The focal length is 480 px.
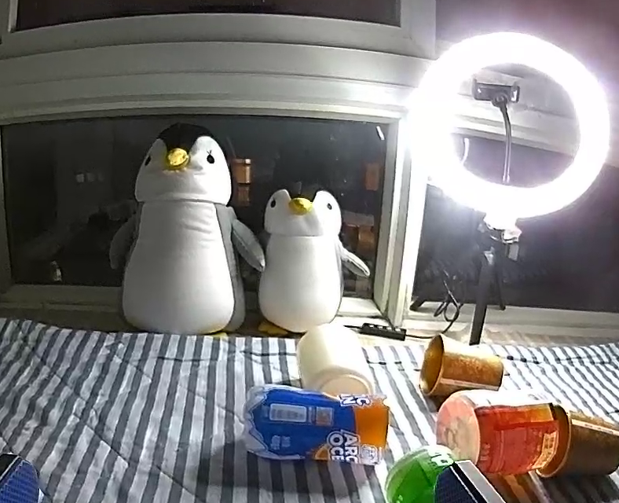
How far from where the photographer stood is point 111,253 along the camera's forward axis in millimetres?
674

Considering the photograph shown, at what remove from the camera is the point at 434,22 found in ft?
2.201

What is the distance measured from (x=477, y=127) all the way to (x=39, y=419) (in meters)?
0.710

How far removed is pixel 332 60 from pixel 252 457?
53.4cm

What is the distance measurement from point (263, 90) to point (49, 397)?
0.498 m

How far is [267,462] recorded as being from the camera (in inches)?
16.22

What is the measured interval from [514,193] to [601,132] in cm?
16.2

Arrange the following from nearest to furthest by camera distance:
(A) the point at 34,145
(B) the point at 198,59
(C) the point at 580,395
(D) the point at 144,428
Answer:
(D) the point at 144,428
(C) the point at 580,395
(B) the point at 198,59
(A) the point at 34,145

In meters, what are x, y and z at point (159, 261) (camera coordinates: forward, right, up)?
(0.630, -0.200, -0.011)

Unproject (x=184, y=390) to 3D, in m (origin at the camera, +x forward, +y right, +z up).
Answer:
(0.515, -0.140, -0.155)

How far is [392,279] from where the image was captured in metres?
0.787

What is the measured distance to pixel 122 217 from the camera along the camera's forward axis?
76.2 centimetres

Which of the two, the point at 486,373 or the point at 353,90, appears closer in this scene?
the point at 486,373

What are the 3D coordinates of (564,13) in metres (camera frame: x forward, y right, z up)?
(0.699, 0.462, 0.430)

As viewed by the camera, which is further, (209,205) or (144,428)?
(209,205)

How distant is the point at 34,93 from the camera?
0.635m

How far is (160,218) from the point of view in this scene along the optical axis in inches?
24.69

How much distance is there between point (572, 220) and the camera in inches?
32.49

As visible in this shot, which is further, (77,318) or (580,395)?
(77,318)

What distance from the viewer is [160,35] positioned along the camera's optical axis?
0.638 metres

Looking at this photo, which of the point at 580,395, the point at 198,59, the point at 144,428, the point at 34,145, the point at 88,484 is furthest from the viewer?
the point at 34,145

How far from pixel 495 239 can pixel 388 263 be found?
0.181 metres

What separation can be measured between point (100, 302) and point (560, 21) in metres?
0.942
